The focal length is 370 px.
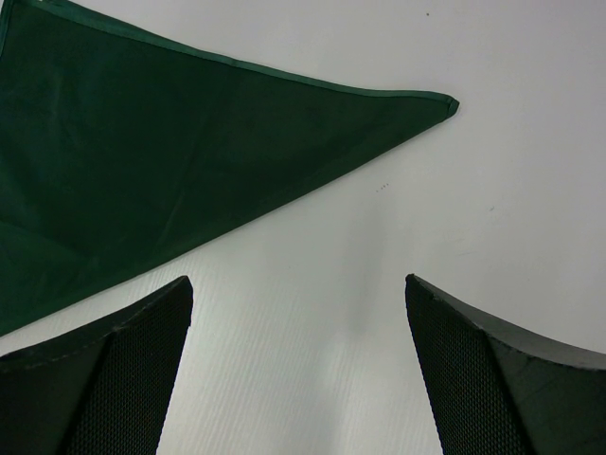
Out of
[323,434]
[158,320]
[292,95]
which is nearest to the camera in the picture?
[158,320]

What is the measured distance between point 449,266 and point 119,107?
36.0cm

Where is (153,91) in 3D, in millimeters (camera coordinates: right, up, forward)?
(-151, 140, 378)

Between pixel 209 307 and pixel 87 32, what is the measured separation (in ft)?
1.056

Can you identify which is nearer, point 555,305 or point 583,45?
point 555,305

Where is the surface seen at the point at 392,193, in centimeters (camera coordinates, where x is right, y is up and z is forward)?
(8.7, 3.3, 35.4)

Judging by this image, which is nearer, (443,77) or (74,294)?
(74,294)

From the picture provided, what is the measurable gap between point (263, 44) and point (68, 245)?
0.917ft

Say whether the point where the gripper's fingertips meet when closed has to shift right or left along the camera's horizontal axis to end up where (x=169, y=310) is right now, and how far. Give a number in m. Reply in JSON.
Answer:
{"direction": "left", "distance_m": 0.042}

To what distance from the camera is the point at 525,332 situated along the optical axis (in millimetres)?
86

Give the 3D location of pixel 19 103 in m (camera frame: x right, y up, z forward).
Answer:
(-0.291, 0.128, 0.377)

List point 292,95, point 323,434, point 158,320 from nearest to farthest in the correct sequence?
point 158,320, point 323,434, point 292,95

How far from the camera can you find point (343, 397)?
1.053ft

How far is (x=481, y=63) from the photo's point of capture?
1.244 feet

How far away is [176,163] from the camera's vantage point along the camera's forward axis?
362mm

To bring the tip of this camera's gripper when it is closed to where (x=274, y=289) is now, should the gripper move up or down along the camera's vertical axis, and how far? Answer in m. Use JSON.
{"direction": "down", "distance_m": 0.035}

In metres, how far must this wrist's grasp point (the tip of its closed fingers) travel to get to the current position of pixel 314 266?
0.195

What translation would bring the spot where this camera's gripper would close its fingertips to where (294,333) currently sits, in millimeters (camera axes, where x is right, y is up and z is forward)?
(-5, -73, 183)

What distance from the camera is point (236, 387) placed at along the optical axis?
1.062ft

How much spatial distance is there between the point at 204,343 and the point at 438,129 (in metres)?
0.303

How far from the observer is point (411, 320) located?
0.141m

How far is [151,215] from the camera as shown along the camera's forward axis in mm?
352

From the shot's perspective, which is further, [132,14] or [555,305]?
[132,14]

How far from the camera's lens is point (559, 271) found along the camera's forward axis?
1.109 feet

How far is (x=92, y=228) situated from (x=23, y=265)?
0.071m

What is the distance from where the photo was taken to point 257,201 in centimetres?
35.3

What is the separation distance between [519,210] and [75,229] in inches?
16.68
